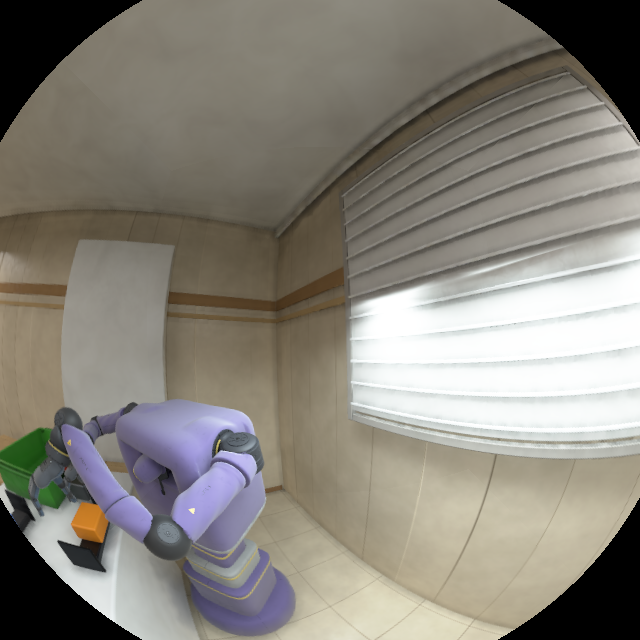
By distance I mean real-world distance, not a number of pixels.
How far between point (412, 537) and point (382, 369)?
0.908m

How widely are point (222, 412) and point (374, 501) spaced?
939 mm

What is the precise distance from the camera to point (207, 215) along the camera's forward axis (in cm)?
170.6

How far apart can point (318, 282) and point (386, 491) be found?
129.3cm

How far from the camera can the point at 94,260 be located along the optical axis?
1019 mm

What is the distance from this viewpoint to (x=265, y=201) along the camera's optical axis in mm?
1627

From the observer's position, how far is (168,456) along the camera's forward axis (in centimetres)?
35.9

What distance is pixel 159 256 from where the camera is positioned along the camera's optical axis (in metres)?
1.353

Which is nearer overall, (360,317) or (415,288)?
(415,288)

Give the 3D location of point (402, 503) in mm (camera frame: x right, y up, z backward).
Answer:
(388, -863, -732)

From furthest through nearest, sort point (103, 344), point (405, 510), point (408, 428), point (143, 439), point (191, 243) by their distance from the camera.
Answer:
point (191, 243) → point (103, 344) → point (405, 510) → point (408, 428) → point (143, 439)

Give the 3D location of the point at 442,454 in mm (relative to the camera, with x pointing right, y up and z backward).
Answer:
(470, -516, -644)

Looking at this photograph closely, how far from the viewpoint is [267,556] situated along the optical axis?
580mm

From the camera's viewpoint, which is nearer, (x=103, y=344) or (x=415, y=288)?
(x=415, y=288)

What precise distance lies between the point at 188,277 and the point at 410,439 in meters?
1.936

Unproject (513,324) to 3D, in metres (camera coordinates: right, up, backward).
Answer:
(0.483, -0.011, -0.401)

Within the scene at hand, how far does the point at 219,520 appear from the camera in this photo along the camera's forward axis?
0.367 meters

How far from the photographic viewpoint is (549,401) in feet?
0.951

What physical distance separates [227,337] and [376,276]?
1.424m

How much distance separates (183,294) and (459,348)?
1.884 metres

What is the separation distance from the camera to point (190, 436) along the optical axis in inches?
16.89

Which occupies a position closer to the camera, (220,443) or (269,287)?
(220,443)

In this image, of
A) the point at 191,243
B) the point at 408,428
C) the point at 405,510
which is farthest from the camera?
the point at 191,243
